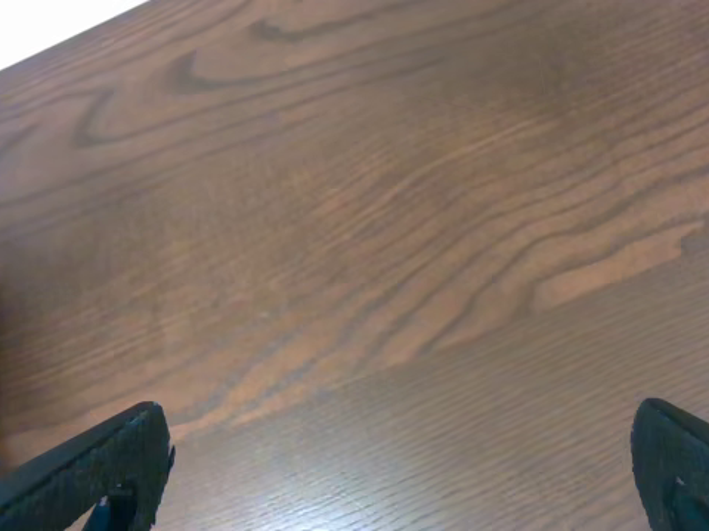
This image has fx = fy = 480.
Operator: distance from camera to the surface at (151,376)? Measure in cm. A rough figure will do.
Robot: 36 centimetres.
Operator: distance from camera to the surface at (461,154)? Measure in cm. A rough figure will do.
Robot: 33 centimetres.
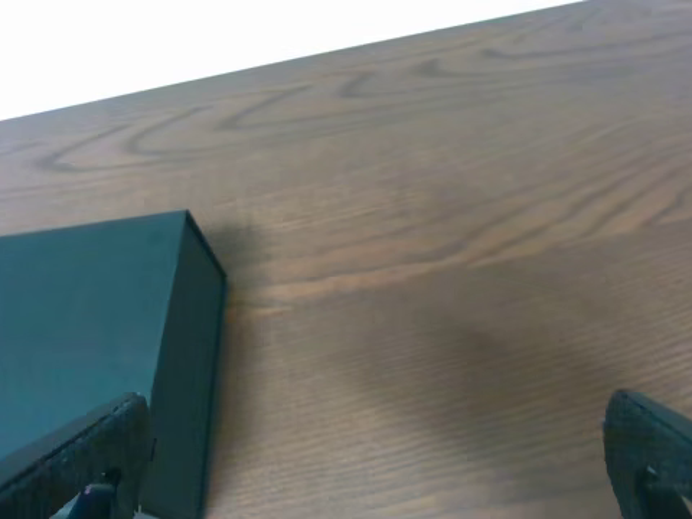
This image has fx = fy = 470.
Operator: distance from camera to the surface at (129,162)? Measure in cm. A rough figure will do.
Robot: 49 centimetres.
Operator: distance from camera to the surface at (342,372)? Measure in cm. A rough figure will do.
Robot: 32 centimetres.
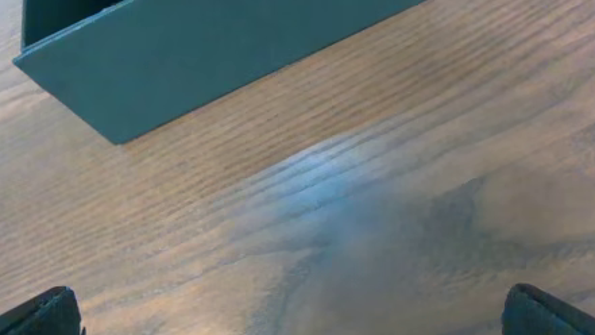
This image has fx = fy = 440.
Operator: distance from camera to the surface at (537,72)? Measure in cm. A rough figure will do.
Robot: 20 centimetres.
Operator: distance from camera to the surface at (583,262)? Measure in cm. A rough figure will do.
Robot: 16 centimetres.
